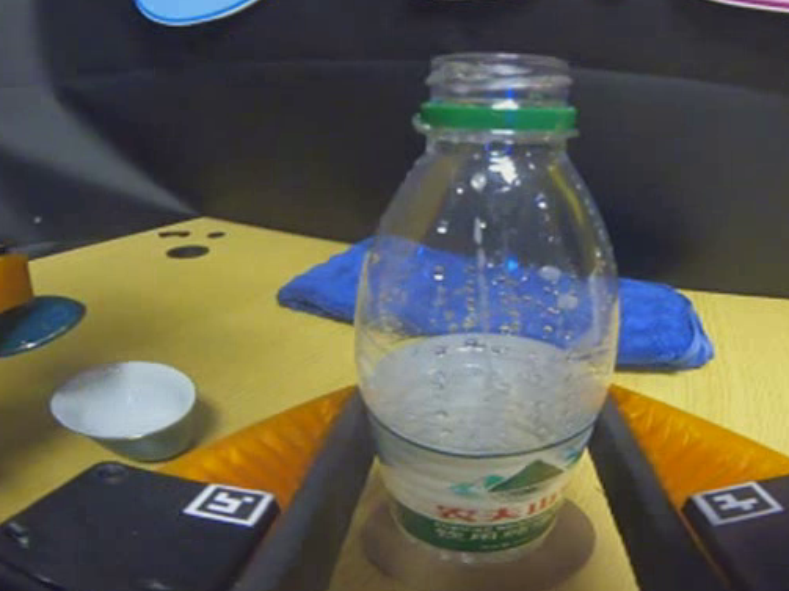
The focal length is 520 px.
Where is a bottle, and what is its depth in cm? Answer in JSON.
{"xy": [490, 281], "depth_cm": 10.9}
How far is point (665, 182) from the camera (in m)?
0.534
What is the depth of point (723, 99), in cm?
48.2
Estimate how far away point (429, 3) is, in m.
0.531
